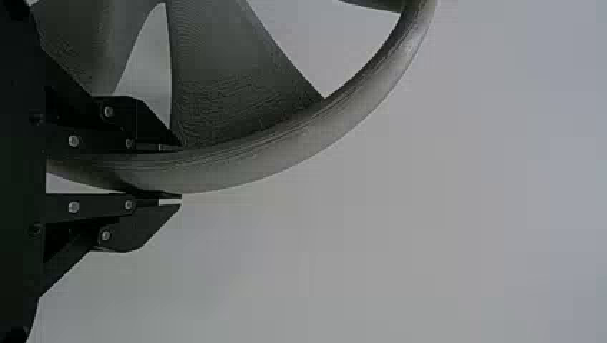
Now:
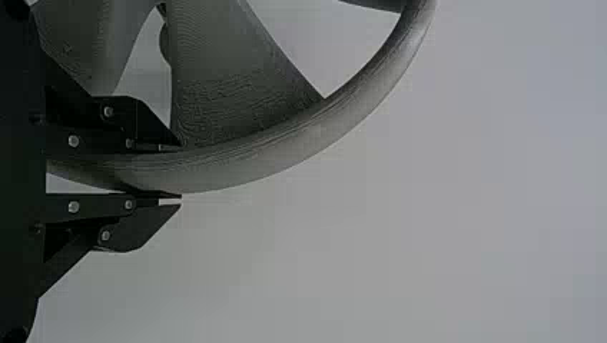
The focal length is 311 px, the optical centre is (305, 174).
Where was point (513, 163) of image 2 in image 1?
[494, 192]
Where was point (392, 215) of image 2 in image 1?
[382, 235]
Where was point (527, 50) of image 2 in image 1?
[511, 89]
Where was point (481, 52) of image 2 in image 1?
[469, 88]
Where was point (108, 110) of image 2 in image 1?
on the gripper
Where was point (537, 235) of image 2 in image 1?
[513, 259]
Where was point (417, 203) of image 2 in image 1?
[404, 226]
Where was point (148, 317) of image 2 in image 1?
[156, 320]
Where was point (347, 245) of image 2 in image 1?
[339, 261]
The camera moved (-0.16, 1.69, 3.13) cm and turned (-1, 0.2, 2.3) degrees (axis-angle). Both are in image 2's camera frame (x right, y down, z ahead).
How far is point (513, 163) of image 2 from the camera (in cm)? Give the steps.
Same point in image 1: (494, 192)
Lens distortion: small
Corrected for the turn = (494, 192) rotated by (1, -0.2, -2.3) degrees = (493, 179)
Disparity in x = 493 - 513 = -20 px
Pixels from centre = 493 - 305 = 188 px
Depth = (focal length · move right - pixels from centre · move ahead) / disparity = (311 · (-0.16) - 188 · 3.13) / (-20) = (-49.76 - 588.44) / (-20) = -638.2 / (-20) = 31.9 cm
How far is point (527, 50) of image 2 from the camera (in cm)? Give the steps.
Same point in image 1: (511, 89)
Lens distortion: small
Corrected for the turn = (511, 89) rotated by (1, -0.2, -2.3) degrees = (507, 75)
Disparity in y = 75 - 50 = 25 px
Pixels from centre = 75 - 174 = -99 px
Depth = (focal length · move down - pixels from centre · move ahead) / disparity = (311 · 1.69 - (-99) · 3.13) / 25 = (525.59 - (-309.87)) / 25 = 835.46 / 25 = 33.4 cm
